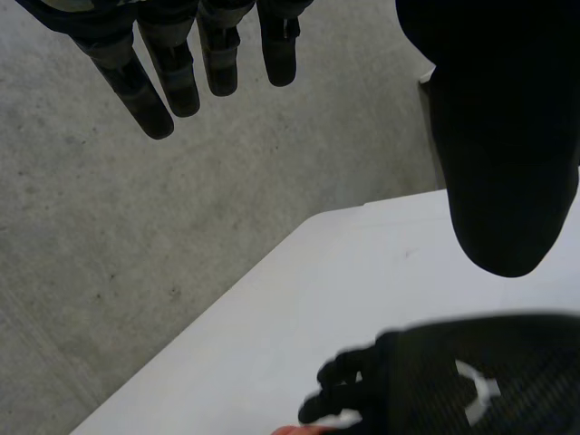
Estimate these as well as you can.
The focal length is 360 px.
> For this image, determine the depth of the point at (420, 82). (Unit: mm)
It's 1441 mm away.
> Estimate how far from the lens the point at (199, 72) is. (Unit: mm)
The depth is 744 mm.
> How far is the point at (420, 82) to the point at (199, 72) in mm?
My estimate is 1031 mm.
